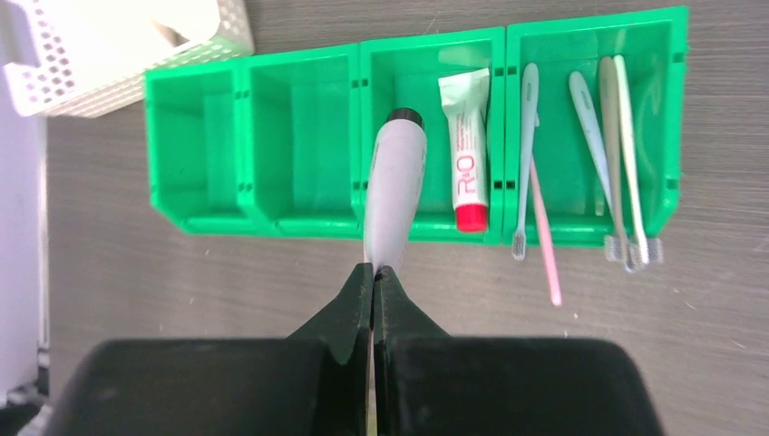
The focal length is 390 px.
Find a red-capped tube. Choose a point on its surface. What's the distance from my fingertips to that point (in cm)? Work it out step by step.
Where the fingertips would meet: pixel (371, 270), depth ~ 14.9 cm
Red-capped tube: pixel (463, 144), depth ~ 34.8 cm
Forward = object depth - fingertip depth = 34.8 - 14.9 = 19.9 cm
Right of the fingertips ~ 7.8 cm
Down from the fingertips ~ -8.7 cm
Total distance = sqrt(forward**2 + right**2 + down**2) = sqrt(19.9**2 + 7.8**2 + (-8.7)**2) = 23.1 cm
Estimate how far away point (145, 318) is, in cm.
54.2
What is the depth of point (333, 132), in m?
0.433
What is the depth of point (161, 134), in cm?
41.8
